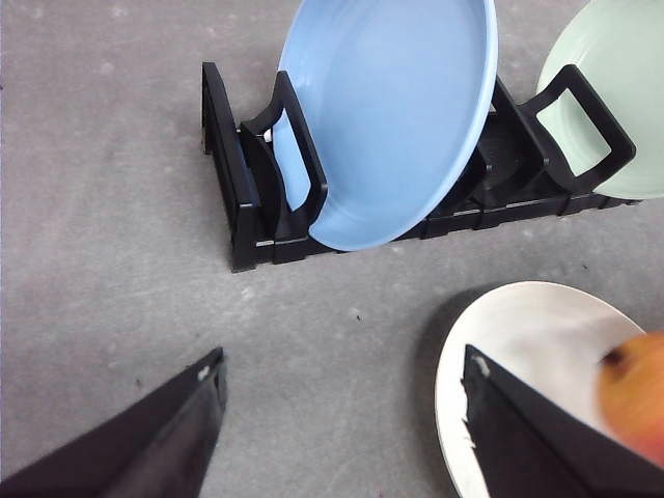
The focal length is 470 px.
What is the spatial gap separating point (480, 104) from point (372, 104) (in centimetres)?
10.5

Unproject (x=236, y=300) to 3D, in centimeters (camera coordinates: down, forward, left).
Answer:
(3.6, 32.5, 7.5)

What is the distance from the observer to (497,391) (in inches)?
3.96

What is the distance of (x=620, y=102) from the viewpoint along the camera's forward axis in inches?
17.12

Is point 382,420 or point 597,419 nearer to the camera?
point 382,420

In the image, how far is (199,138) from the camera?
387 mm

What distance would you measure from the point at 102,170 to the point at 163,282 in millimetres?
103

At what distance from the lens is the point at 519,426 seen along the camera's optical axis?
0.299 ft

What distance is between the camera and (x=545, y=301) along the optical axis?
362 mm

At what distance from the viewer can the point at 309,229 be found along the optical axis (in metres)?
0.333

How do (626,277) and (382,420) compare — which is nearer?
(382,420)

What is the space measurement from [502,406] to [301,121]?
257 mm

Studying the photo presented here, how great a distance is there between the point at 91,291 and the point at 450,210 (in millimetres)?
262

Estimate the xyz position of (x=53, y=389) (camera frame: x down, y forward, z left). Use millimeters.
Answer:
(81, 271, 167)

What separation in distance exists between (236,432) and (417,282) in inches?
6.70

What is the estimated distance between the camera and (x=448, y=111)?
0.267 meters

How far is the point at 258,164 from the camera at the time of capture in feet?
1.170

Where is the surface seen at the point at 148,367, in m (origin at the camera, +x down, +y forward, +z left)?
(0.073, 0.289, 0.120)

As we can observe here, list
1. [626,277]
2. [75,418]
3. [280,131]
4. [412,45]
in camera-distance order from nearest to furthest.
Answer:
[75,418] < [412,45] < [280,131] < [626,277]

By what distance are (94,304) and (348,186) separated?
7.28 inches

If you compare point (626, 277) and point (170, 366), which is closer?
point (170, 366)

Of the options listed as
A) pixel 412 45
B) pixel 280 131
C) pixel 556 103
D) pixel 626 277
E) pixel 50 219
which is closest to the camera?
pixel 412 45

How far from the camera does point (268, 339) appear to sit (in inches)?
12.46
